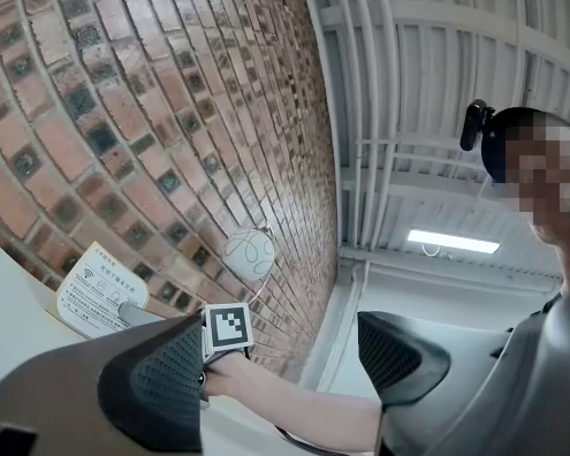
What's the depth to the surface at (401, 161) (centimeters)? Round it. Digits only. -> 177
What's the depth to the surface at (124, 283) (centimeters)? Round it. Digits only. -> 20
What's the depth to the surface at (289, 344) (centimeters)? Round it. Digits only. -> 130
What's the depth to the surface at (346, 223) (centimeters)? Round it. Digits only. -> 268
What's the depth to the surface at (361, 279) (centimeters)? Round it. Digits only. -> 280
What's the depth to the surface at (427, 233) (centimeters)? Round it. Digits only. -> 169
